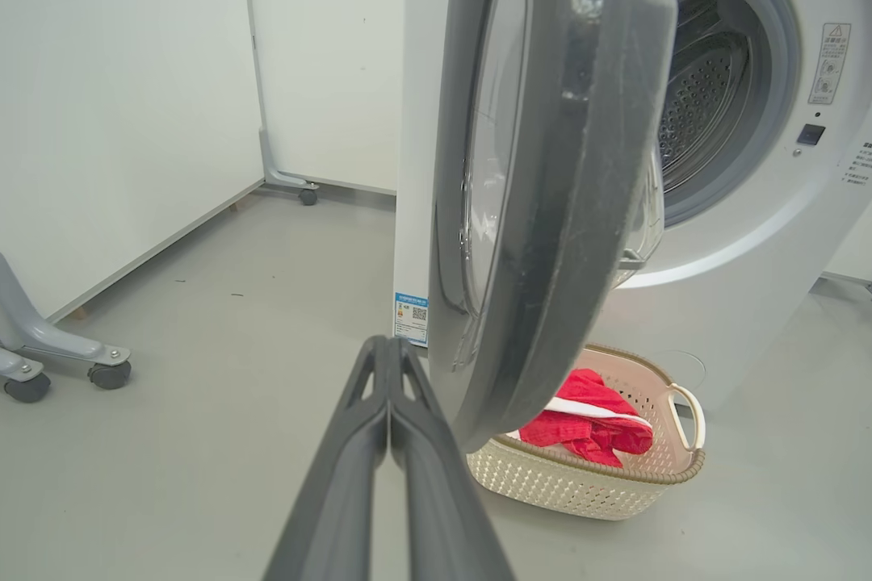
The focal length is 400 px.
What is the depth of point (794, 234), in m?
0.453
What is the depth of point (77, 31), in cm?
65.2
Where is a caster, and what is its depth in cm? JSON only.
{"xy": [109, 378], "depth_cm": 65.8}
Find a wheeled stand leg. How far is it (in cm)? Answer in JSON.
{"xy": [44, 340], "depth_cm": 66.4}
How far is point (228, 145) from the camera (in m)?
1.099
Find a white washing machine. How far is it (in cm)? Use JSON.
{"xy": [787, 123], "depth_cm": 41.3}
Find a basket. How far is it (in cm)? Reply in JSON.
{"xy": [536, 474], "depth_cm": 44.2}
